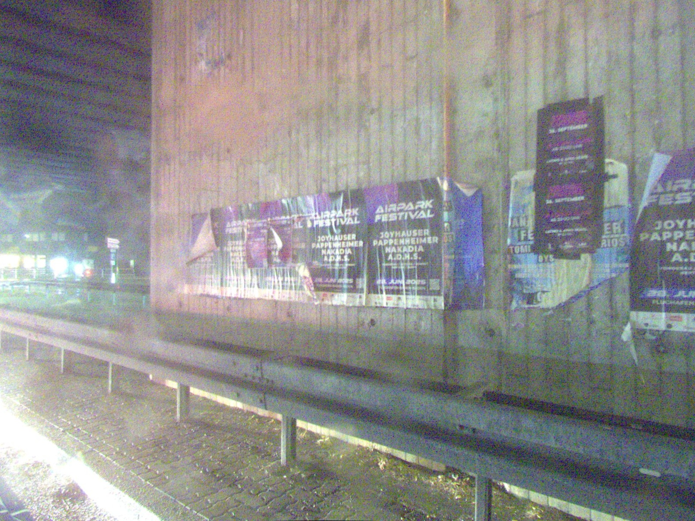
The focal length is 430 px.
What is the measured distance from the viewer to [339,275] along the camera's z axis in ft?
10.8

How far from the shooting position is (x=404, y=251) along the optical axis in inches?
117

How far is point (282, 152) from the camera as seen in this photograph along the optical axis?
3.67 meters

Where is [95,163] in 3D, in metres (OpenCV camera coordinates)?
(-8.73, -3.28, 14.62)

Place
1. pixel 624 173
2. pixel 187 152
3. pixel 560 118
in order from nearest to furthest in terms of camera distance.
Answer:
pixel 624 173, pixel 560 118, pixel 187 152

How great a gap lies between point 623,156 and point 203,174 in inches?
140

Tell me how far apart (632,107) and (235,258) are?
3113 mm

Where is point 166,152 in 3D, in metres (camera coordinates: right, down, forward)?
(-2.02, -1.17, 4.74)

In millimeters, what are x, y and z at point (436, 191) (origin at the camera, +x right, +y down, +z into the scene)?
(569, -432, 2820)

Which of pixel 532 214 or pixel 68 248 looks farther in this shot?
pixel 68 248

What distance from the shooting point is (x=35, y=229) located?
183 feet

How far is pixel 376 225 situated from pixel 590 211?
132 cm

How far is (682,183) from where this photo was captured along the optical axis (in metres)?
2.09

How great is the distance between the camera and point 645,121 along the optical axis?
2195 millimetres

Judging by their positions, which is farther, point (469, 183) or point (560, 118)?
point (469, 183)

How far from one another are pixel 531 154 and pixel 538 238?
466mm

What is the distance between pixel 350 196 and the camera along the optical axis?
320cm

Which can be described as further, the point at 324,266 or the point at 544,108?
the point at 324,266

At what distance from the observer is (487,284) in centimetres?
267

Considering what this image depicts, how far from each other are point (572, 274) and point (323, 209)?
1.78 m

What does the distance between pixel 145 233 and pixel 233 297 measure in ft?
5.37

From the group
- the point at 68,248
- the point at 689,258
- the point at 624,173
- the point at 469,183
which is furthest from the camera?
the point at 68,248

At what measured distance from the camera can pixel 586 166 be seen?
2319 millimetres
